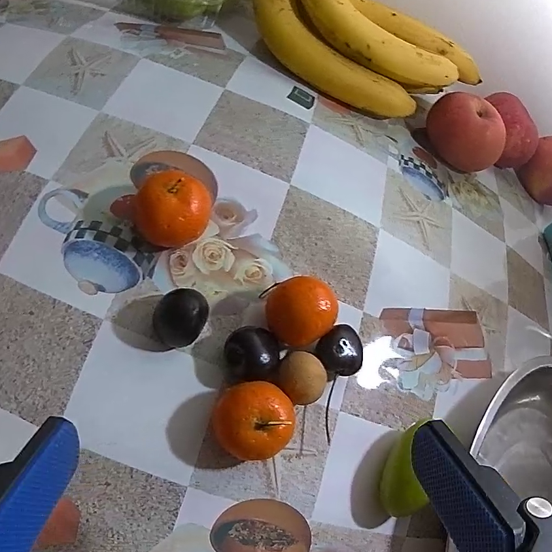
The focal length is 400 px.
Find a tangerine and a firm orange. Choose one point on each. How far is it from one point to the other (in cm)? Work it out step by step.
Tangerine: at (171, 203), depth ≈ 18.5 cm
Firm orange: at (301, 303), depth ≈ 18.6 cm
Difference in the image plane ≈ 7.8 cm
Depth difference = 18.6 - 18.5 = 0.1 cm
Distance = sqrt(difference in the image plane^2 + depth difference^2) = sqrt(7.8^2 + 0.1^2) = 7.8 cm
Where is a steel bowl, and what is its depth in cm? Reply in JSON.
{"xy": [541, 430], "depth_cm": 24.6}
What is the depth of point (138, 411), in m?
0.180
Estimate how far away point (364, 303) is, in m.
0.234
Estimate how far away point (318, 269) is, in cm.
23.3
